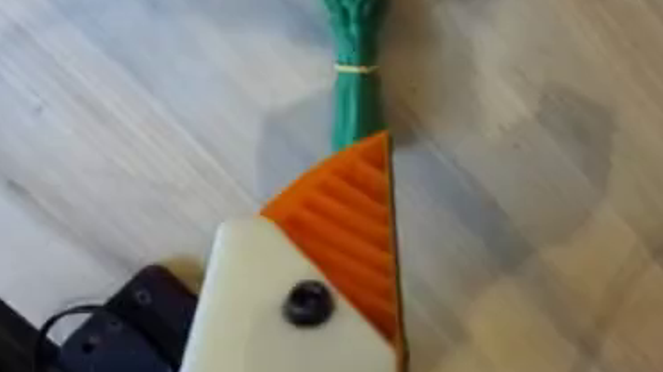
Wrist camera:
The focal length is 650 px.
How far is the spot at <517, 307> from where the picture was taken (m)? Leave out the unit. -> 0.352
0.8 metres — is the spot at <644, 282> closer than that to the camera? -> Yes
how far away is the spot at <474, 15> from the camera in this shot
Use m. Leave out the unit. -> 0.334
is the spot at <610, 216> further away than 0.6 metres from cam -> No
Looking at this photo, what's the depth of the spot at <296, 120> (m)? Leave out the unit. -> 0.338
Camera distance of the spot at <562, 292> (m)? Leave out the unit. -> 0.351
Is the spot at <480, 166> less than 0.8 metres out from the lens? -> Yes
How far would I have to move to get from the spot at <562, 292> to the spot at <296, 120> in a straight line (m)? Leave out the unit. -> 0.174
